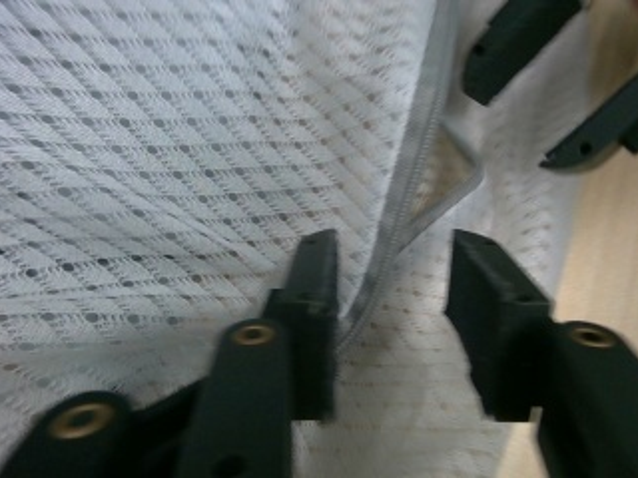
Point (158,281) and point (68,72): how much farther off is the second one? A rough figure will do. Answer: 30 mm.
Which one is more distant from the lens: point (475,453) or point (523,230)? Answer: Point (523,230), by depth.
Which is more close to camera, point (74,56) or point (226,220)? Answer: Point (226,220), by the look of it.
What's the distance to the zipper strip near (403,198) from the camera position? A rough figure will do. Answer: Roughly 141 mm from the viewpoint.
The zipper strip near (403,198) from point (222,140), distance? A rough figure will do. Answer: The distance is about 66 mm.
